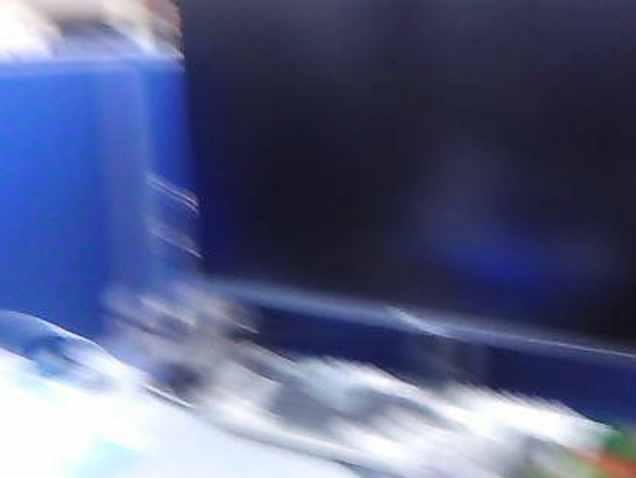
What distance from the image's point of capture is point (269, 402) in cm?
86.4

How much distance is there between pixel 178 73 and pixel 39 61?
0.831 ft

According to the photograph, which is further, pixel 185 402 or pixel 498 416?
pixel 185 402

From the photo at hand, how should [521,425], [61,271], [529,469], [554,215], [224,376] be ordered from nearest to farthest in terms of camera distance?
[554,215], [529,469], [521,425], [224,376], [61,271]

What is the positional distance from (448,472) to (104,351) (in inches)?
23.37

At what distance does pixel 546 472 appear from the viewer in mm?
695

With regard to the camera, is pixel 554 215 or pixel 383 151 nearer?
pixel 554 215

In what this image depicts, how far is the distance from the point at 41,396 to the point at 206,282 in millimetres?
259

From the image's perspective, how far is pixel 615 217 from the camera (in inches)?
24.46

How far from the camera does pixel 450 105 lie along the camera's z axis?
665 millimetres

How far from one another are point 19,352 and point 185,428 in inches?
10.61

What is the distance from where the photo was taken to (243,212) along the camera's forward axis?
0.81 meters

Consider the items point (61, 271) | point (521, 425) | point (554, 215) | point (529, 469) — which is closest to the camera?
point (554, 215)

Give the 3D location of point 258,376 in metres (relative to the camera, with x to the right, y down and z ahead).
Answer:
(-0.076, 0.177, 0.918)

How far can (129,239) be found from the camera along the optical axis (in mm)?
1141

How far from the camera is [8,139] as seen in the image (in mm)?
927

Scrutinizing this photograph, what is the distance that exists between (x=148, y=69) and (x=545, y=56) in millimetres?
620

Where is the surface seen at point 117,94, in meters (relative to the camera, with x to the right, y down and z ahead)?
(-0.291, -0.211, 1.073)

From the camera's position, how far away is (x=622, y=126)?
59.8cm

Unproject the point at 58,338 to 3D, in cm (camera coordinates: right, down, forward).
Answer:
(-36.7, 14.2, 104.4)

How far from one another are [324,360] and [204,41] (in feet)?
1.48

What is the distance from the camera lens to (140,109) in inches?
42.10
